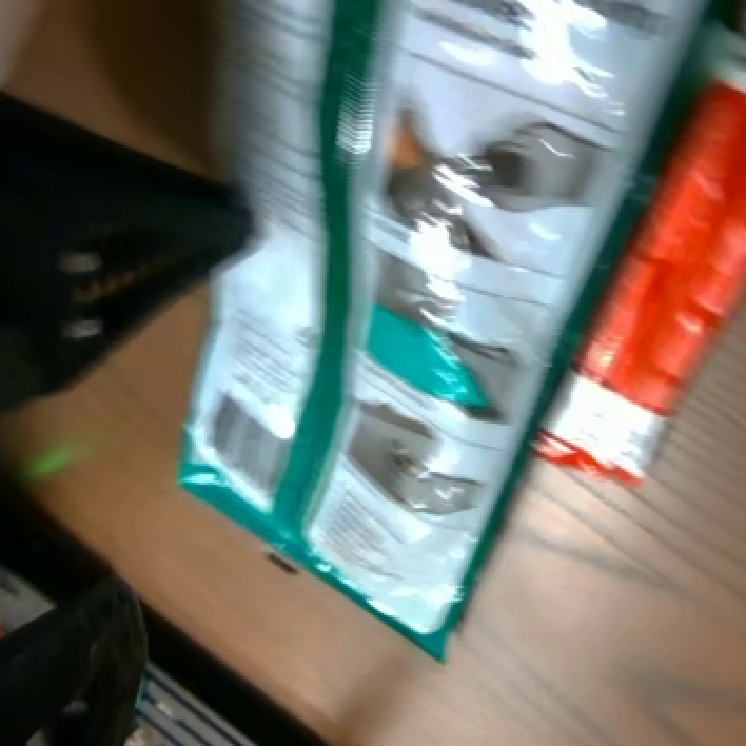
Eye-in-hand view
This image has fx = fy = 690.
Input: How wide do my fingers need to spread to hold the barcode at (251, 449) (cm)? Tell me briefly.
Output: Width-wise, the barcode at (251, 449) comes in at 3.4 centimeters.
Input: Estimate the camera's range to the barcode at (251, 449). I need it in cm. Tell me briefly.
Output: The barcode at (251, 449) lies at roughly 27.2 centimeters from the camera.
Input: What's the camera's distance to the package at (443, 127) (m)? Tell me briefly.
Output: Relative to the camera, the package at (443, 127) sits at a depth of 0.189 meters.
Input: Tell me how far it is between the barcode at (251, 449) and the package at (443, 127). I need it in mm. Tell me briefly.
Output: The Euclidean distance from the barcode at (251, 449) to the package at (443, 127) measures 151 millimeters.
